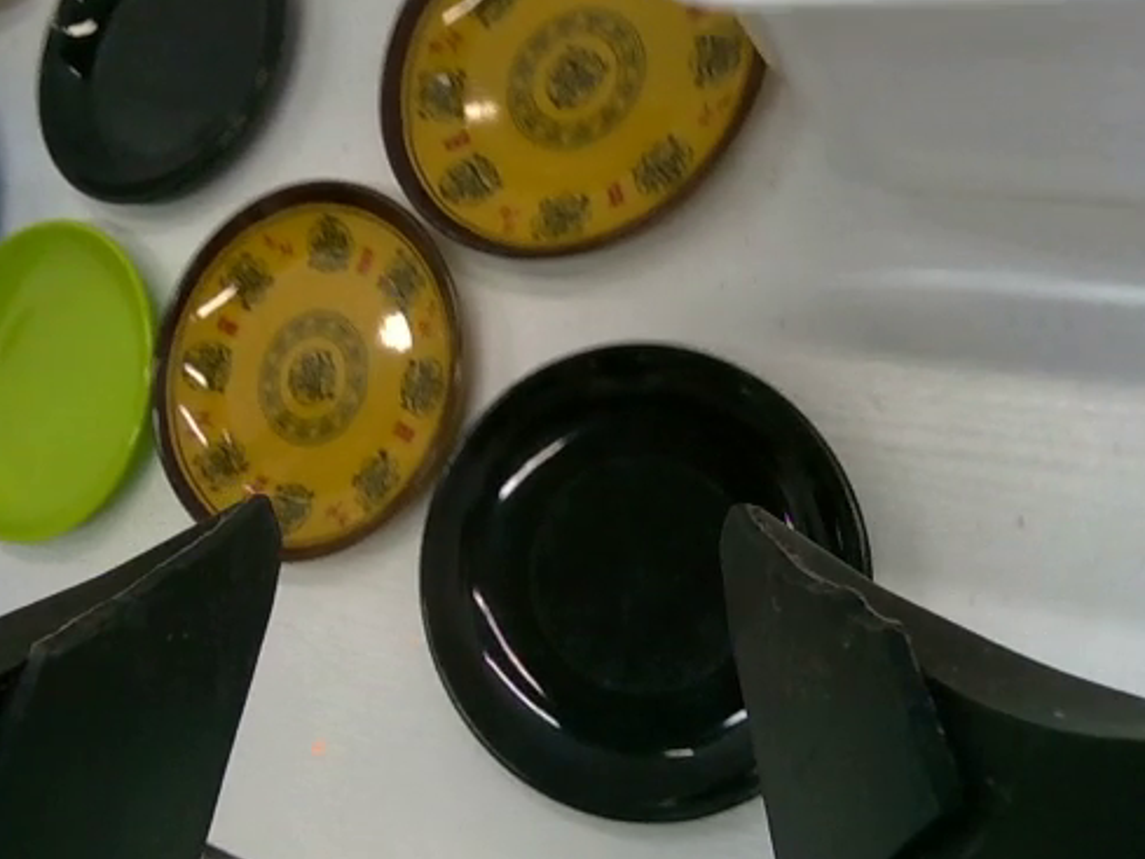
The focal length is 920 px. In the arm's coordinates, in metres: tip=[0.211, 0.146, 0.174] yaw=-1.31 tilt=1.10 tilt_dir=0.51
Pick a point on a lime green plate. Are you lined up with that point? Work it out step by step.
Lime green plate: pixel (38, 380)
Where the gripper would land if lowered vertically: (734, 546)
Gap right in the image ≈ -0.329 m
Gap up in the image ≈ 0.078 m
Image right, in the arm's axes = (cos(yaw), sin(yaw)) = (cos(-1.31), sin(-1.31)) = (0.258, -0.966)
Image up, in the arm's axes = (-sin(yaw), cos(yaw)) = (0.966, 0.258)
Move = gap right × image right + gap up × image up = -0.329 × (0.258, -0.966) + 0.078 × (0.966, 0.258) = (-0.010, 0.338) m
Target = tip + move = (0.211, 0.146) + (-0.010, 0.338) = (0.201, 0.484) m
Distance to move = √((-0.010)² + 0.338²) = 0.338 m
Lined up (within 0.02 m)? 0.338 ≥ 0.02, so no
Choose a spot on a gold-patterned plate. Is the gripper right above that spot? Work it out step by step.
Gold-patterned plate: pixel (310, 345)
Where the gripper would land if lowered vertically: (734, 546)
Gap right in the image ≈ -0.169 m
Gap up in the image ≈ 0.081 m
Image right, in the arm's axes = (cos(yaw), sin(yaw)) = (cos(-1.31), sin(-1.31)) = (0.258, -0.966)
Image up, in the arm's axes = (-sin(yaw), cos(yaw)) = (0.966, 0.258)
Move = gap right × image right + gap up × image up = -0.169 × (0.258, -0.966) + 0.081 × (0.966, 0.258) = (0.035, 0.184) m
Target = tip + move = (0.211, 0.146) + (0.035, 0.184) = (0.246, 0.330) m
Distance to move = √(0.035² + 0.184²) = 0.187 m
Lined up (within 0.02 m)? 0.187 ≥ 0.02, so no
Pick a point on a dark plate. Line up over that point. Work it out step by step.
Dark plate: pixel (574, 619)
Where the gripper would land if lowered vertically: (734, 546)
Gap right in the image ≈ -0.054 m
Gap up in the image ≈ -0.024 m
Image right, in the arm's axes = (cos(yaw), sin(yaw)) = (cos(-1.31), sin(-1.31)) = (0.258, -0.966)
Image up, in the arm's axes = (-sin(yaw), cos(yaw)) = (0.966, 0.258)
Move = gap right × image right + gap up × image up = -0.054 × (0.258, -0.966) + (-0.024) × (0.966, 0.258) = (-0.037, 0.046) m
Target = tip + move = (0.211, 0.146) + (-0.037, 0.046) = (0.174, 0.192) m
Distance to move = √((-0.037)² + 0.046²) = 0.059 m
Lined up before moving (within 0.02 m)? 0.059 ≥ 0.02, so no
